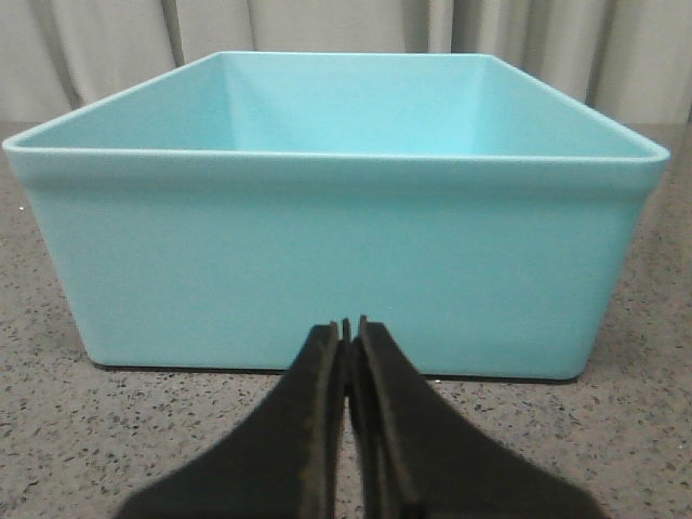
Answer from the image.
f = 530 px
depth to the surface at (388,169): 18.6 cm
distance between the surface at (388,169) and the surface at (336,203): 2.3 cm
the surface at (464,118) distance from lens: 48.6 cm
